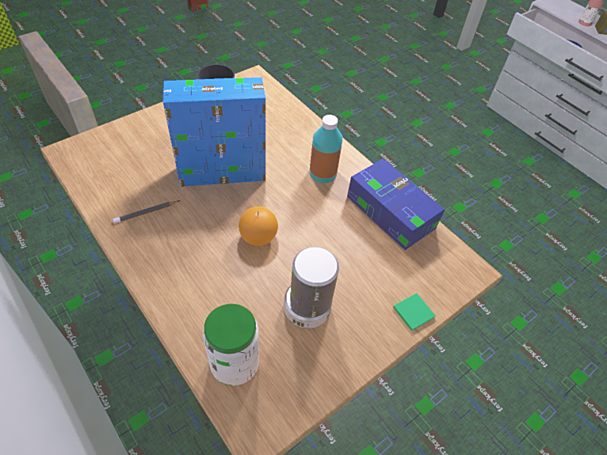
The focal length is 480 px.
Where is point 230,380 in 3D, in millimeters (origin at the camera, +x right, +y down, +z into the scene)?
(-113, 239, 754)

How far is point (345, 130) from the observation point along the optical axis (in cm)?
248.0

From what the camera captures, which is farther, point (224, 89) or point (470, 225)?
point (470, 225)

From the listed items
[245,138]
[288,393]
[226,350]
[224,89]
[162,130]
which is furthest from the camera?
[162,130]

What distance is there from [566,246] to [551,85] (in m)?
0.79

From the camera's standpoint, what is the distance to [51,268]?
187.6 cm

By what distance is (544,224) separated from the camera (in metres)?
2.17

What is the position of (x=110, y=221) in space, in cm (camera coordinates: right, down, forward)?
(-38.7, -1.3, 96.7)

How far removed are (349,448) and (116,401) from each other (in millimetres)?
777

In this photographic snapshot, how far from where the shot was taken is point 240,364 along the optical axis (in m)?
0.71

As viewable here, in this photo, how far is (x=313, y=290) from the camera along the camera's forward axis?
75.0 cm

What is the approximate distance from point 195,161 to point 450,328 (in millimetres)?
1254

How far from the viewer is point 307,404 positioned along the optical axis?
768mm

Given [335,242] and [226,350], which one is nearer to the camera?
[226,350]

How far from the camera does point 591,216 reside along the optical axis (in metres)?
2.22

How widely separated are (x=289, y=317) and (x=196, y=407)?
0.92 metres

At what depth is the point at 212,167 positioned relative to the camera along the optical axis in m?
1.00
